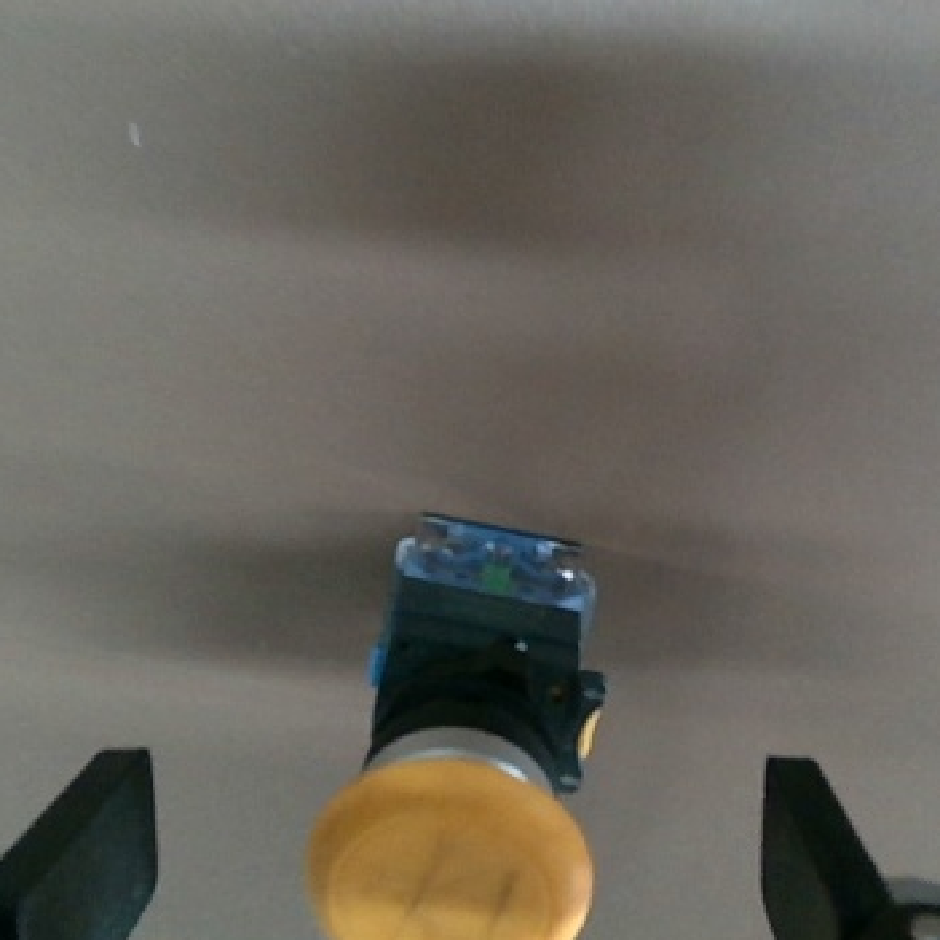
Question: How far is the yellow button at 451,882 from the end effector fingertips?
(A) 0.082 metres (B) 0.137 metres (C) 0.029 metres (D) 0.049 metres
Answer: C

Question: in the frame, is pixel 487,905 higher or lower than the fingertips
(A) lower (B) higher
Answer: A

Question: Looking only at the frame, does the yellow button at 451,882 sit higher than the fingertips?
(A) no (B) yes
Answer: A

